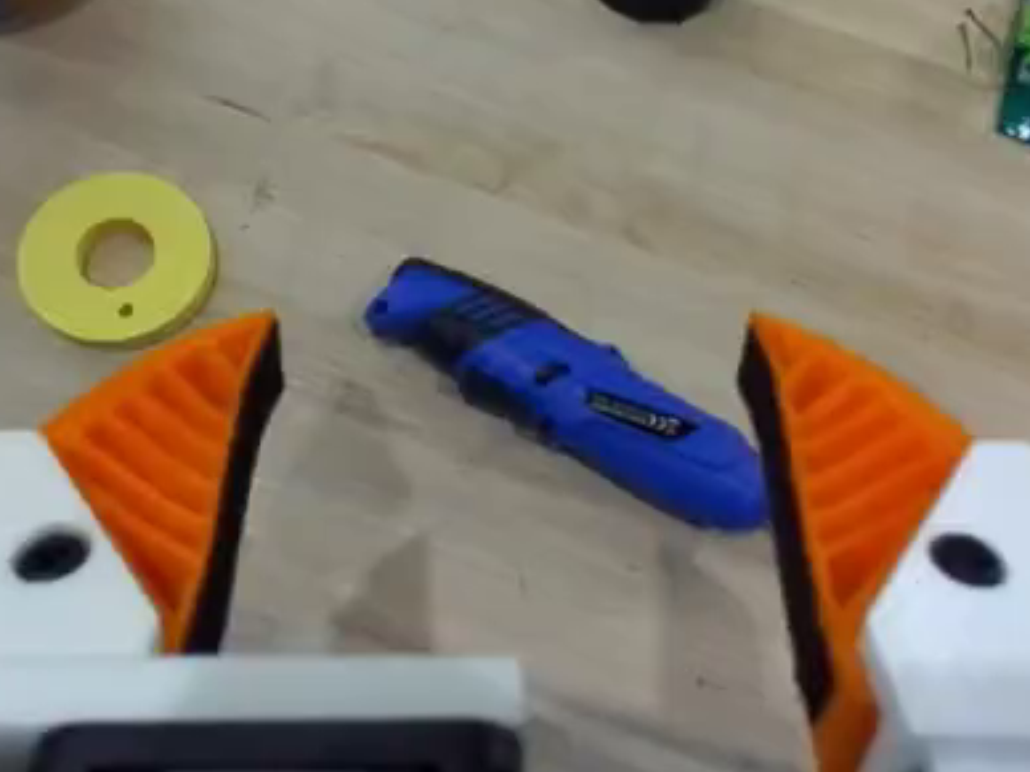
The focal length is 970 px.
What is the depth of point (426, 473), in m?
0.454
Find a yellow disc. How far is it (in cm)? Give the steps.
Location: (104, 314)
Endpoints: (19, 258), (213, 258)
Apparent size = 213 - 19 = 194 px
Actual size: about 8.9 cm
Distance = focal length * actual size / apparent size = 970 * 8.9 / 194 = 44.5 cm
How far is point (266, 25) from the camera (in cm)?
53.8
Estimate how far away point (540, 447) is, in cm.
46.4
